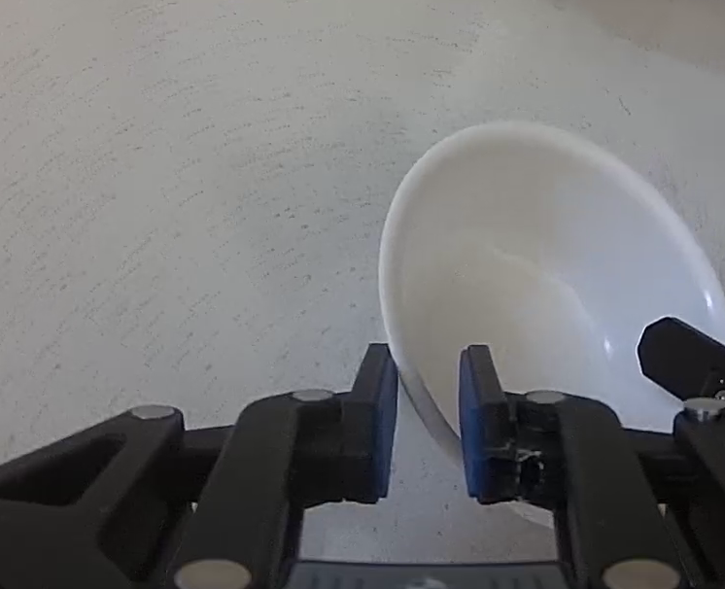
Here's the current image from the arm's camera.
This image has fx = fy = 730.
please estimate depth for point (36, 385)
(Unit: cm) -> Approx. 17.7 cm
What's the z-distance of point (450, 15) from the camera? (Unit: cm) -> Approx. 27.8 cm
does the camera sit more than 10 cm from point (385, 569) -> No
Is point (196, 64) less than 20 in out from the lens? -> Yes
